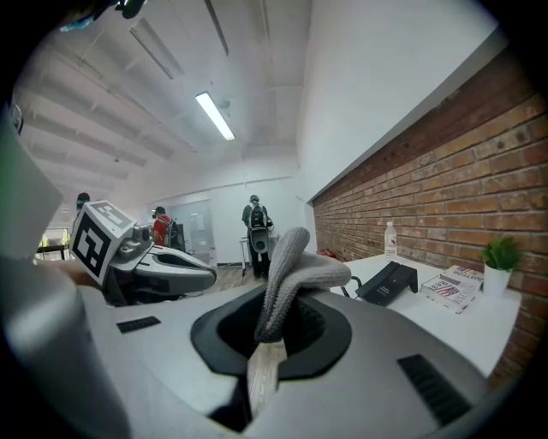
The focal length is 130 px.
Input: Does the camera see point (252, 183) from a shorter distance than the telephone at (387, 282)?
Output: No
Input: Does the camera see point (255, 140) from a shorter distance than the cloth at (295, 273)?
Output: No
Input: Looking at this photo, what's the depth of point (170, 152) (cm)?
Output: 298.7 cm, roughly.
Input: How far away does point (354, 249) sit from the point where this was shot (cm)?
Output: It's 120.8 cm away.
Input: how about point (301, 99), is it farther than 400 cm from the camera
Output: No
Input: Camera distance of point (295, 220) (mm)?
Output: Roughly 3211 mm from the viewpoint.
